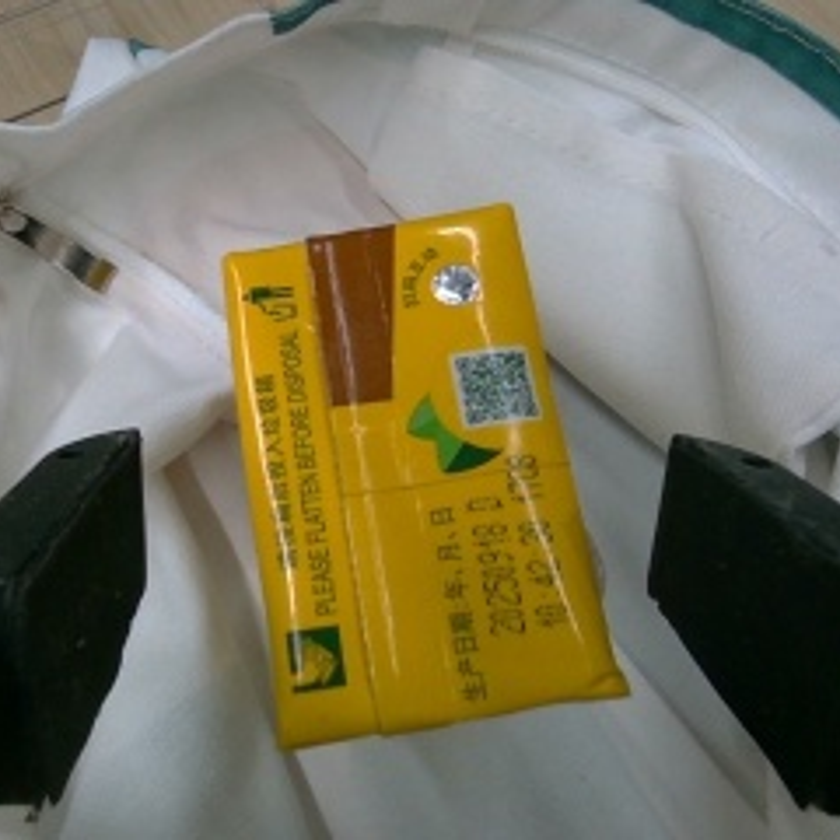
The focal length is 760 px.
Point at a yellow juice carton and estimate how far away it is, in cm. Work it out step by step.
Location: (425, 568)
Endpoints: (370, 231), (453, 718)
Span in the image = sqrt((453 - 370)^2 + (718 - 231)^2) = 494 px
Real span ≈ 6.2 cm
Distance = focal length * real span / span in the image = 760 * 6.2 / 494 = 9.5 cm
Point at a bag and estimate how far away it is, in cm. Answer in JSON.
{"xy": [803, 288], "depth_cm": 15.7}
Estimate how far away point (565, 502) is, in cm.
9.0
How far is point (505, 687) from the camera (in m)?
0.085
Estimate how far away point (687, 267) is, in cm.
18.2
